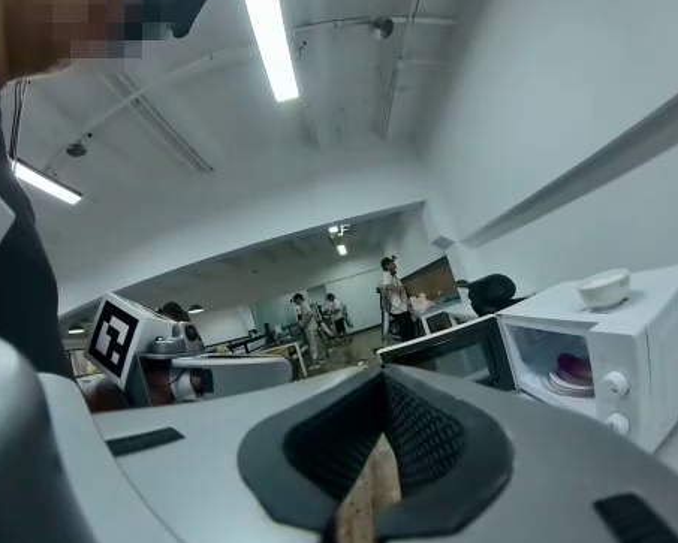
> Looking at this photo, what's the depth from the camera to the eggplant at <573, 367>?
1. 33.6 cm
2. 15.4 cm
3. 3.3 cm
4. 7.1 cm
1
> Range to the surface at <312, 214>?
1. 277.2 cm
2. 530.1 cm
1
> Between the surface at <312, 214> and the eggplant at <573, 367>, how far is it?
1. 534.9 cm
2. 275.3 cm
2
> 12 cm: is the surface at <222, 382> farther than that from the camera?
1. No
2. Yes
2
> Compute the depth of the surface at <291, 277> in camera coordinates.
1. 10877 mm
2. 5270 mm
2
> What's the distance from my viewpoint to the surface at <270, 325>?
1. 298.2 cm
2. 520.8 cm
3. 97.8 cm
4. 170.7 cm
2
